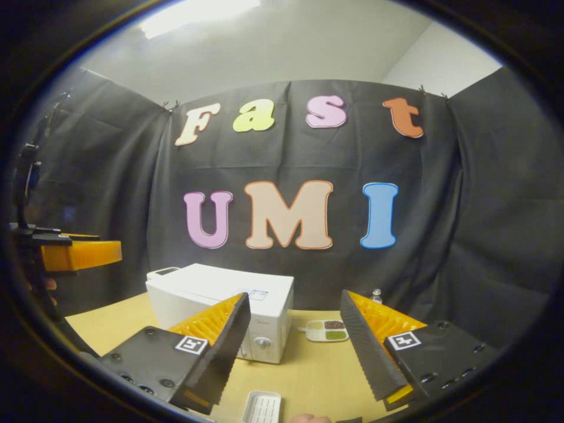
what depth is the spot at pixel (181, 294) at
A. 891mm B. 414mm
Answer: B
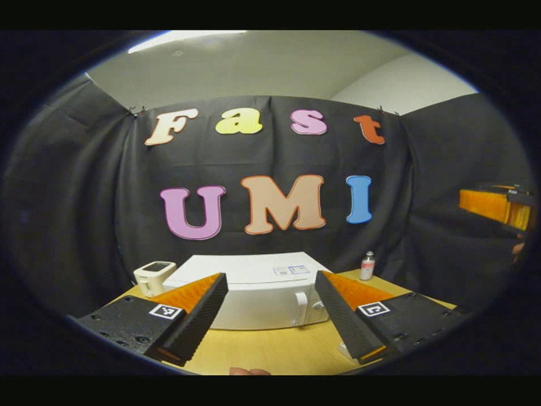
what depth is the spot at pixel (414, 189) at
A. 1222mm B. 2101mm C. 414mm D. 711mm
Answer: D
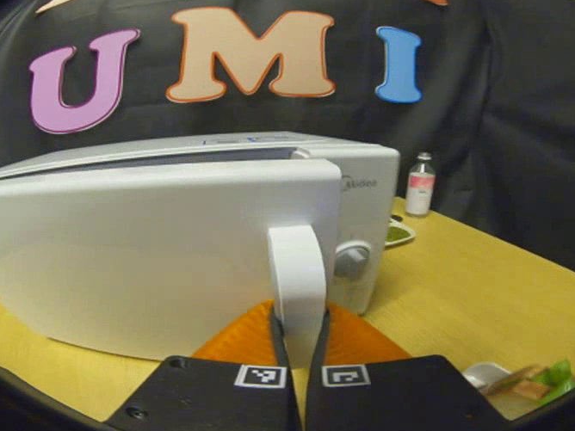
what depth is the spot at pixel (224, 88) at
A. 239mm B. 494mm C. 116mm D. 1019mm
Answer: B
